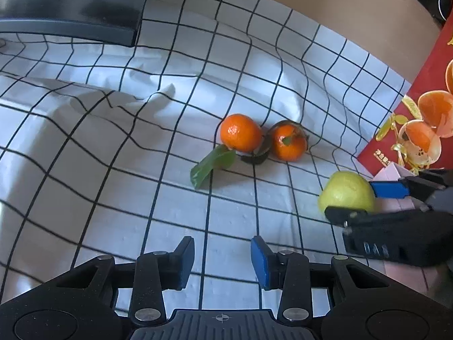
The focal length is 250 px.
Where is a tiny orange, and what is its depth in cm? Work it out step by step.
Pixel: (240, 132)
Edge pixels: (220, 126), (261, 138)
Size in the image = √((261 − 220)² + (138 − 126)²) = 43 px
Real size ≈ 4.6 cm
Distance = focal length × real size / size in the image = 250 × 4.6 / 43 = 26.7 cm
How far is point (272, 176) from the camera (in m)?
0.28
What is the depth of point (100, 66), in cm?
26.3
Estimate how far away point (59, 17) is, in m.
0.17
